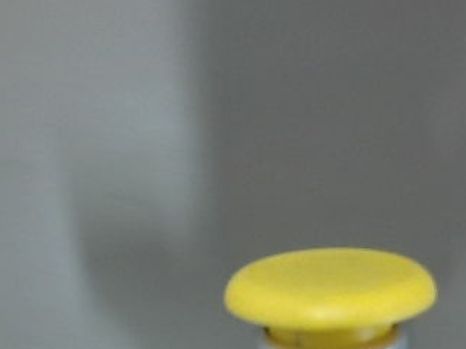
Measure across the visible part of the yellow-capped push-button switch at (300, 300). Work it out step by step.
Actual size ~ 4.4 cm
Edge pixels: (225, 300), (434, 300)
Size in pixels = 434 - 225 = 209 px
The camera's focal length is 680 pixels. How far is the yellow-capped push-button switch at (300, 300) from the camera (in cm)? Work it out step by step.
Distance = focal length * actual size / size in pixels = 680 * 4.4 / 209 = 14.3 cm
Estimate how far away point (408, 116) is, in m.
0.226
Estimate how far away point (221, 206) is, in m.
0.230
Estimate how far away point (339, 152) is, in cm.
22.8
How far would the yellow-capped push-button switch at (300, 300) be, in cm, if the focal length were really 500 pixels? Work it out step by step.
Distance = focal length * actual size / size in pixels = 500 * 4.4 / 209 = 10.5 cm
